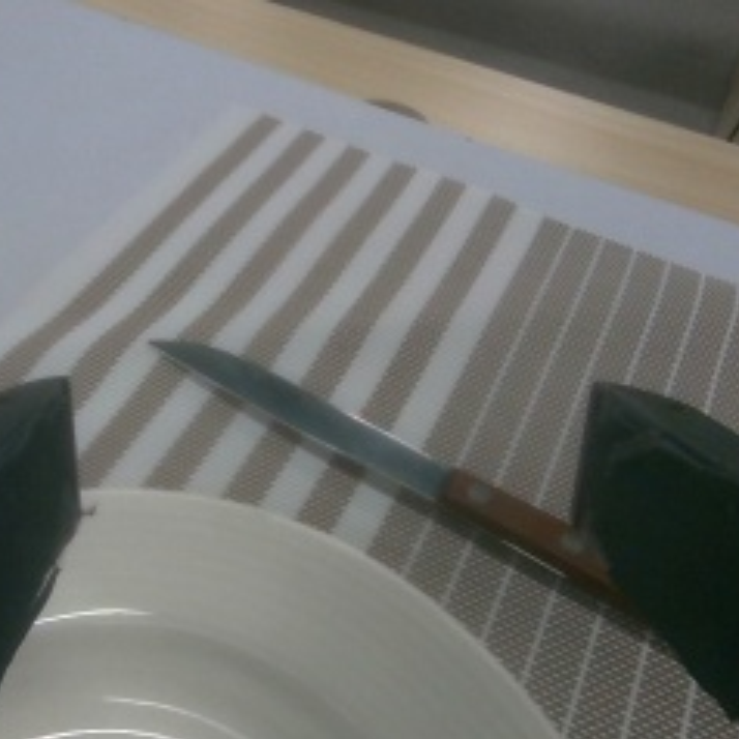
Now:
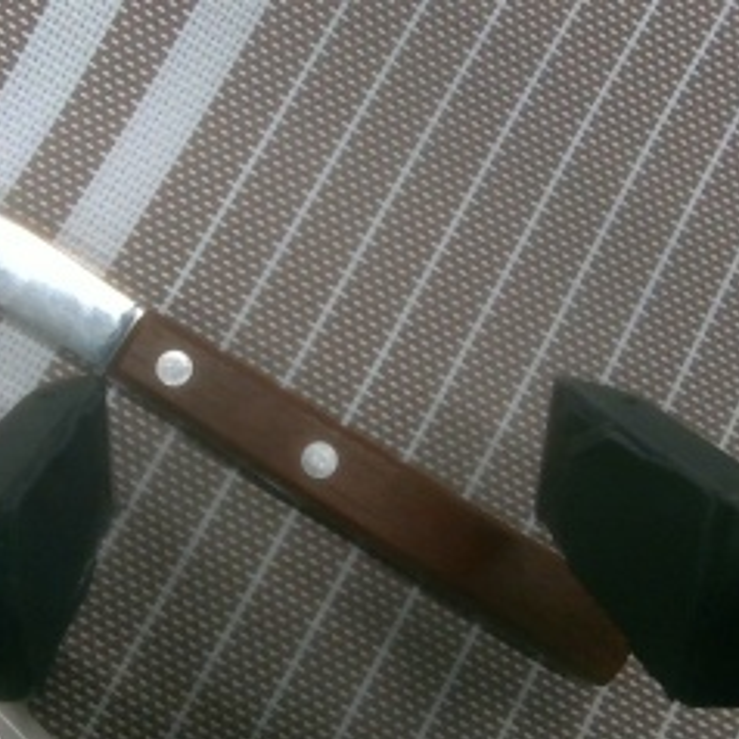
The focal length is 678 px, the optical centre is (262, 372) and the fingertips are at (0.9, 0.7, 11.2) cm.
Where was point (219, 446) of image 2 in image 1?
[505, 542]
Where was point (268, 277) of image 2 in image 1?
[509, 459]
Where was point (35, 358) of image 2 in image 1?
[382, 502]
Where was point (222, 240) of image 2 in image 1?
[479, 440]
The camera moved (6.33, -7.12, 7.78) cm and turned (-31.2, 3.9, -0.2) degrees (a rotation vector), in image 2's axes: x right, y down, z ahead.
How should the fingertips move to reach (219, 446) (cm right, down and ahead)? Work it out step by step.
In image 1: (505, 542)
Lens distortion: small
With the camera's turn undone = (505, 542) rotated by (31.2, -3.9, 0.2) degrees = (456, 164)
Parallax in y = 164 - 446 = -282 px
Pixels from centre = 164 - 372 = -208 px
Depth = (focal length * move down - pixels from centre * move ahead) / parallax = (678 * (-7.12) - (-208) * 7.78) / (-282) = (-4827.36 - (-1618.24)) / (-282) = -3209.12 / (-282) = 11.4 cm
Right of the camera = (x - centre x) * depth / focal length = (219 - 262) * 11.4 / 678 = -0.7 cm
Down from the camera = (y - centre y) * depth / focal length = (446 - 372) * 11.4 / 678 = 1.2 cm
Offset = (right, down, depth) - fingertips = (-0.7, 1.2, 11.4) - (0.9, 0.7, 11.2) = (-1.6, 0.5, 0.2) cm
Between the fingers? yes
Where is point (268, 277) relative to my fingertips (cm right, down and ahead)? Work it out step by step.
In image 1: (509, 459)
Lens distortion: small
With the camera's turn undone = (509, 459) rotated by (31.2, -3.9, 0.2) degrees = (475, 75)
Parallax in x = 475 - 268 = 207 px
Pixels from centre = 475 - 262 = 213 px
Depth = (focal length * move right - pixels from centre * move ahead) / parallax = (678 * 6.33 - 213 * 7.78) / 207 = (4291.74 - 1657.14) / 207 = 2634.6 / 207 = 12.7 cm
Right of the camera = (x - centre x) * depth / focal length = (268 - 262) * 12.7 / 678 = 0.1 cm
Down from the camera = (y - centre y) * depth / focal length = (277 - 372) * 12.7 / 678 = -1.8 cm
Offset = (right, down, depth) - fingertips = (0.1, -1.8, 12.7) - (0.9, 0.7, 11.2) = (-0.8, -2.5, 1.5) cm
Between the fingers? no
